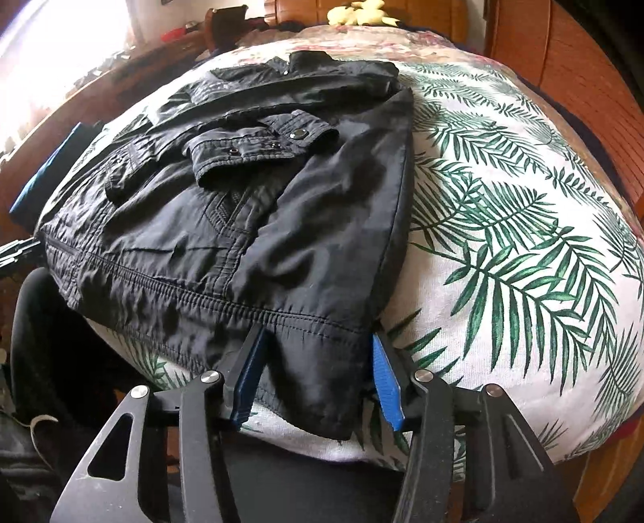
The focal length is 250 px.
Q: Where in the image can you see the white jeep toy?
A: not visible
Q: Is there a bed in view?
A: yes
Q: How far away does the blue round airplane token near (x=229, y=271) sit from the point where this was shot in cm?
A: blue round airplane token not found
